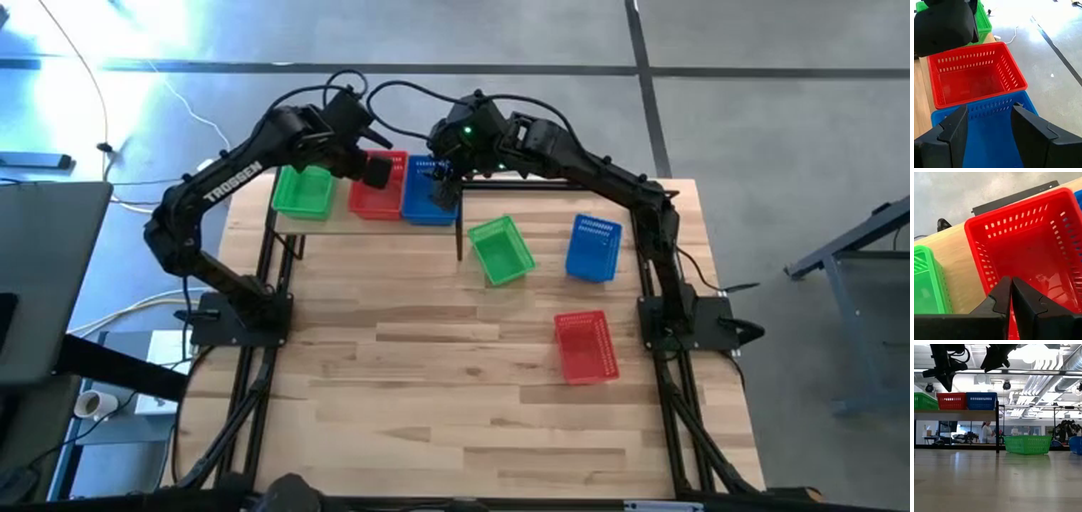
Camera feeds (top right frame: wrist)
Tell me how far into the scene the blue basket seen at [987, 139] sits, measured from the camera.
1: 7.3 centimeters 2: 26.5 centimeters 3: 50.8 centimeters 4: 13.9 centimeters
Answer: 2
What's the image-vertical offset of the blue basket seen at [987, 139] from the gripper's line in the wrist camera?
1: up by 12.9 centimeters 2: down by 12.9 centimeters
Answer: 2
